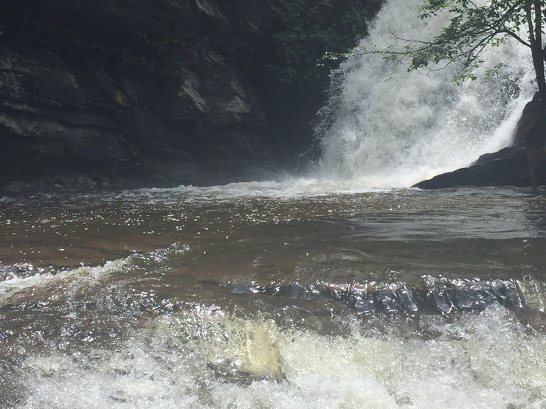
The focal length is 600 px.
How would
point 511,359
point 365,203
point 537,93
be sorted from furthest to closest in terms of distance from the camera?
point 537,93
point 365,203
point 511,359

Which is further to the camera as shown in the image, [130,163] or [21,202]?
[130,163]

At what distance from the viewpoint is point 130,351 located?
396 centimetres

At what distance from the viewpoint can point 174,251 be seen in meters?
5.90

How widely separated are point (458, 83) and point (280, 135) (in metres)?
6.69

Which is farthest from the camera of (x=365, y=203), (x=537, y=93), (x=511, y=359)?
(x=537, y=93)

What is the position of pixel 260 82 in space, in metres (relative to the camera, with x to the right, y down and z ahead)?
(-0.33, -3.36, 16.27)

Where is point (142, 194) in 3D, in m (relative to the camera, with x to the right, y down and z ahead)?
(-2.62, -0.20, 11.99)

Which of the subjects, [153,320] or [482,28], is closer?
[153,320]

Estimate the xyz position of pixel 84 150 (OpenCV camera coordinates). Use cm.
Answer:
(-423, -121, 1340)

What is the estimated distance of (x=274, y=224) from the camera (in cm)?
728

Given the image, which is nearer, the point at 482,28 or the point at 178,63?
the point at 482,28

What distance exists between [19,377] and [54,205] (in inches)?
257

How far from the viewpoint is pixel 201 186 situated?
1463 centimetres

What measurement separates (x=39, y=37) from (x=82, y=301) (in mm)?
10139

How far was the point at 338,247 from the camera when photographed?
5.72m

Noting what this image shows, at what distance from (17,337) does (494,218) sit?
18.0 feet

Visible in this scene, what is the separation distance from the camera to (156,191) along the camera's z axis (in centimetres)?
1264

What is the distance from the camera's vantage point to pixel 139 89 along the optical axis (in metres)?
14.3

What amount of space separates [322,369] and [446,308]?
3.54 ft

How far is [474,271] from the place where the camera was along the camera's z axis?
4.83 m

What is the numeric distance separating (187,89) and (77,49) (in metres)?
2.64

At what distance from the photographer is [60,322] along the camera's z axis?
421 cm
